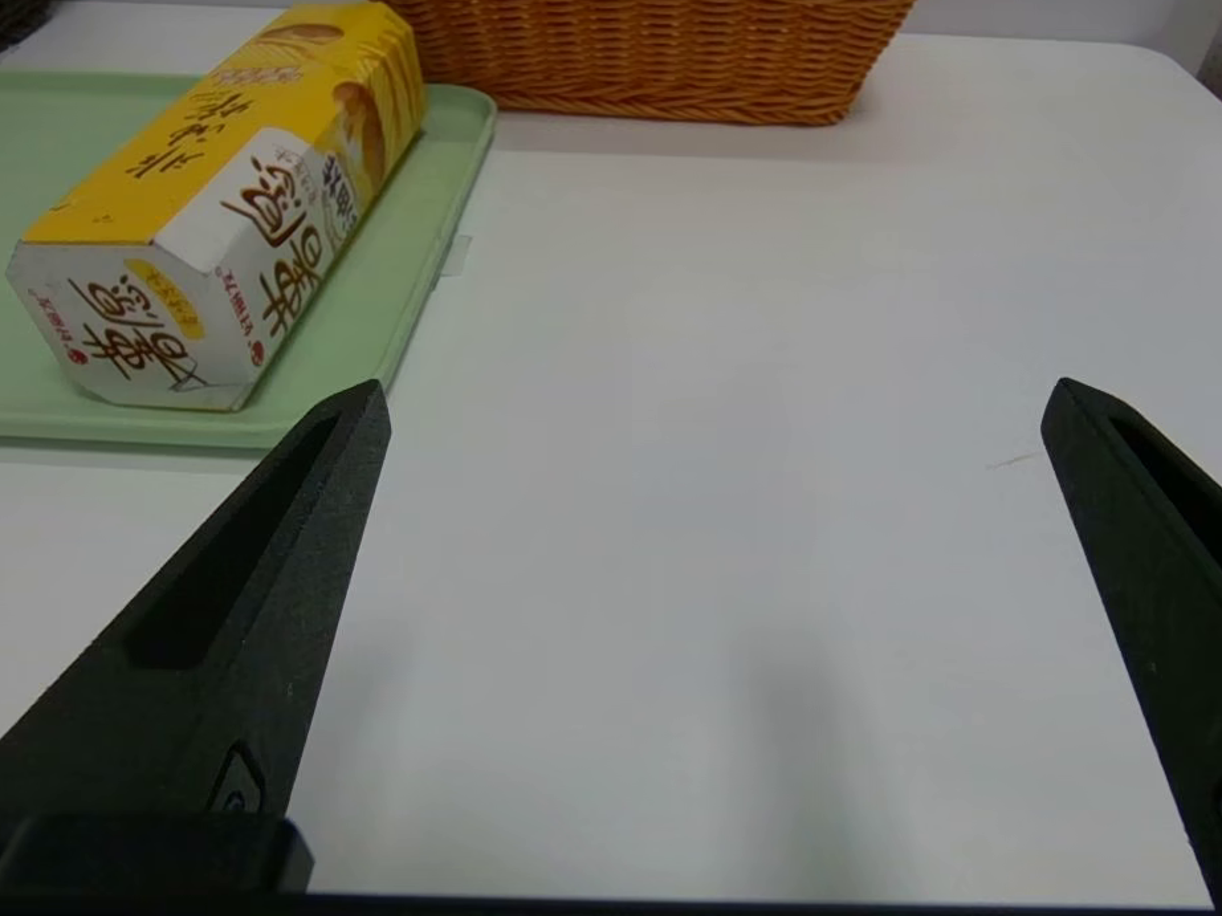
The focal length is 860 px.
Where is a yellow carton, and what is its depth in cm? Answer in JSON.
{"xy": [170, 264], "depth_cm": 23.2}
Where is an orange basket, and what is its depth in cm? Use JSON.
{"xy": [741, 43], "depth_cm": 40.9}
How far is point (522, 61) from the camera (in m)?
0.428
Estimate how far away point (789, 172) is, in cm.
41.1
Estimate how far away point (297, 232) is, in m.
0.286
